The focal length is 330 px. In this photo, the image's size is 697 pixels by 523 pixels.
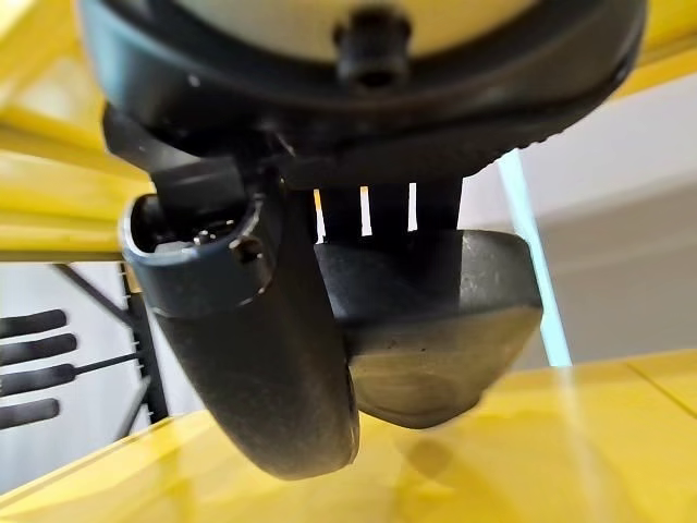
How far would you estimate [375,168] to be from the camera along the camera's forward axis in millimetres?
60

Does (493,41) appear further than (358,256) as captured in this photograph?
No

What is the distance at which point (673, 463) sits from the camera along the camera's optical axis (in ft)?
0.485

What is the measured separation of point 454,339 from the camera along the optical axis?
87mm

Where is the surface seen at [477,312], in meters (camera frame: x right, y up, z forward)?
(0.034, -0.010, 0.085)

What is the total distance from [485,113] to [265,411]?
7.2 cm

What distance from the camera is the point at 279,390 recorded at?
0.069m

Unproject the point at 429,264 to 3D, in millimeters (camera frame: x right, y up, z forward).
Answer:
(23, 2, 92)

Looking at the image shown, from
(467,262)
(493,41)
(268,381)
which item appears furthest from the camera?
(467,262)

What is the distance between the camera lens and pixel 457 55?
47mm

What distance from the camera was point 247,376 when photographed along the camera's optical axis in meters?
0.066

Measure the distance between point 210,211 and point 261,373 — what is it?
3.3 cm

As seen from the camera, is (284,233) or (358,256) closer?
(284,233)

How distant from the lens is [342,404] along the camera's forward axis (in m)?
0.082

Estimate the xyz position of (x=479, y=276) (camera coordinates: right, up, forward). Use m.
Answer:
(0.036, -0.001, 0.090)

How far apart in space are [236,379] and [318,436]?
0.093 ft

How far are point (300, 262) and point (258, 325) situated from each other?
0.014 m

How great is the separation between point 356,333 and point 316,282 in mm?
22

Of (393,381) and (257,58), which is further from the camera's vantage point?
(393,381)

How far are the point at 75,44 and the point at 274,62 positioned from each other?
6.42 inches

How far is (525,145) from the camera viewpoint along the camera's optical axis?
0.063m

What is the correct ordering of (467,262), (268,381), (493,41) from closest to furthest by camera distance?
(493,41), (268,381), (467,262)

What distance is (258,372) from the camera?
66 millimetres
